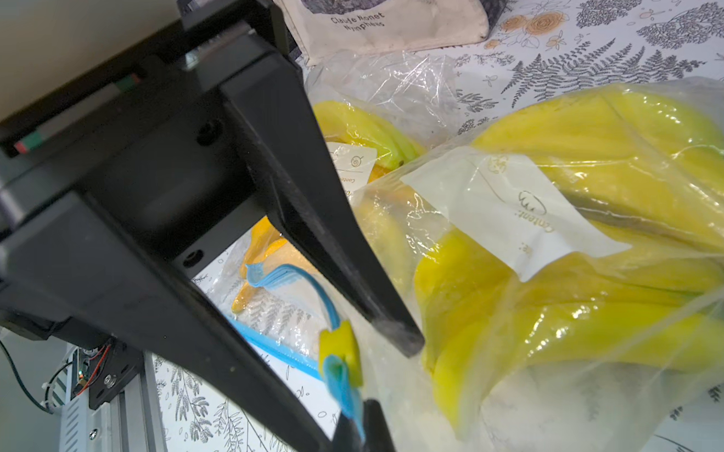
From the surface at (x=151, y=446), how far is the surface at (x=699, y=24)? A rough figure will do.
61 cm
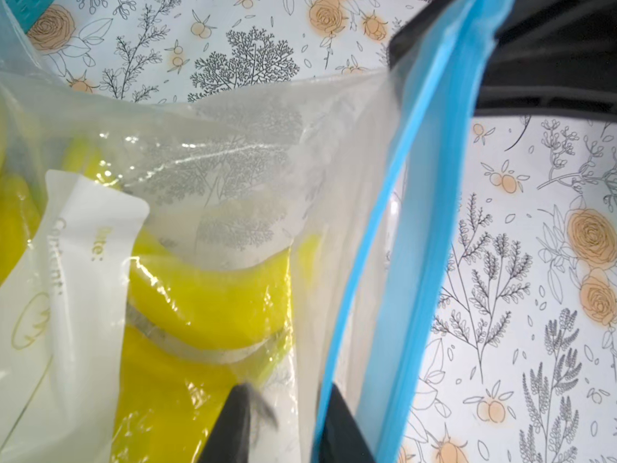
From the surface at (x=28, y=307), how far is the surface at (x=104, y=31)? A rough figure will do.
20 cm
